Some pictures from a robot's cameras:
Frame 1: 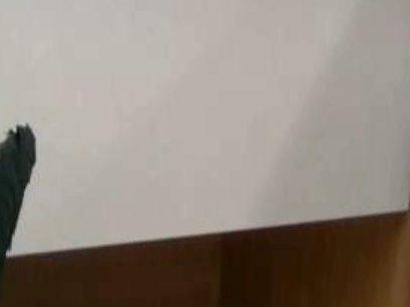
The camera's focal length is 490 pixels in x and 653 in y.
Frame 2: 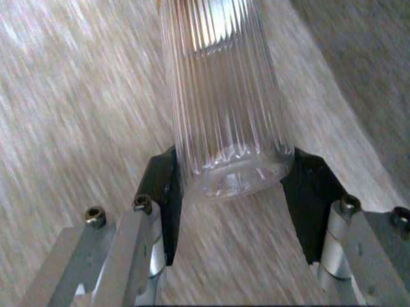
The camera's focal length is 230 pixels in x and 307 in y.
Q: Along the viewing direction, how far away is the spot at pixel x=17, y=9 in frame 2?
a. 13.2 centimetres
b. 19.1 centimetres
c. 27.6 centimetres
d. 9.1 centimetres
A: a
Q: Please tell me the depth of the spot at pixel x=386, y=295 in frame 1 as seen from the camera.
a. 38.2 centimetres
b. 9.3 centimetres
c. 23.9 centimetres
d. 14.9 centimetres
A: a
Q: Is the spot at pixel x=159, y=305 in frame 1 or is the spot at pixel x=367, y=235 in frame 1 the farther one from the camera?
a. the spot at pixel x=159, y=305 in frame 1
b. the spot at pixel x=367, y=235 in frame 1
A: a
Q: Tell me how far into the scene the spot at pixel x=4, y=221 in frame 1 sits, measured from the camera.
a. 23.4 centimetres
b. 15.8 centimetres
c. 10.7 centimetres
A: c
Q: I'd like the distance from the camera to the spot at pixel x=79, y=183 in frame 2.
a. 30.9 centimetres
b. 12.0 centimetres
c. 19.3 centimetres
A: b
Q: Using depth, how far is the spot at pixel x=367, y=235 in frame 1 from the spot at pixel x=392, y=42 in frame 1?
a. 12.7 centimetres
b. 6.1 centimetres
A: a
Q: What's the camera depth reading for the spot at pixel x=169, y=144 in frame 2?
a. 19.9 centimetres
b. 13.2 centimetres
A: b
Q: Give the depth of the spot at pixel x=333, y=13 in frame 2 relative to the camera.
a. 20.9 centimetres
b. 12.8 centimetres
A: a
